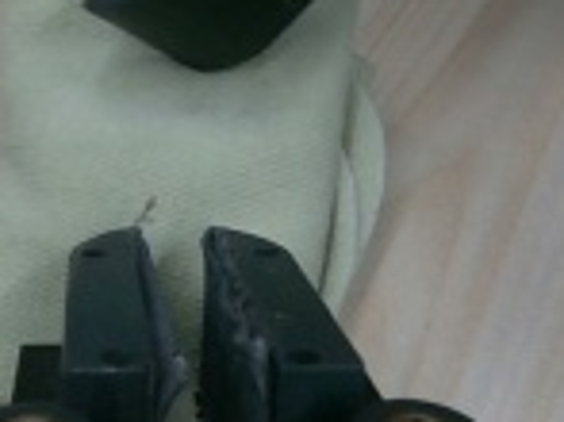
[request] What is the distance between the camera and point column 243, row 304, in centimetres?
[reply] 8.2 centimetres.
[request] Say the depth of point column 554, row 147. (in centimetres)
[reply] 16.1 centimetres.
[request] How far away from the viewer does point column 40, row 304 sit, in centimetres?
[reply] 9.8 centimetres.
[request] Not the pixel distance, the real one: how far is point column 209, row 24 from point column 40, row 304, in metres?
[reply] 0.042 metres.
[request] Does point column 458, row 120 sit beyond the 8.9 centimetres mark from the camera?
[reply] Yes.
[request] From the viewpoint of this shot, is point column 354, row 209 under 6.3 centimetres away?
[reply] No.
